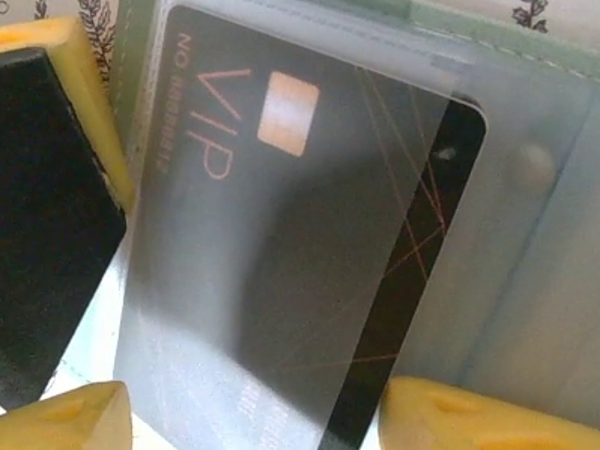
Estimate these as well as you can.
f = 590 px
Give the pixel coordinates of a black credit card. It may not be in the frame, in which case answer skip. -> (275, 258)
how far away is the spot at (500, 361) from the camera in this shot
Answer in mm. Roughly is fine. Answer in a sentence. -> The estimated depth of the spot at (500, 361) from the camera is 87 mm.
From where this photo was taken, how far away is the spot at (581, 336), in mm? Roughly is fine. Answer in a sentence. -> The distance between the lens and the spot at (581, 336) is 82 mm.
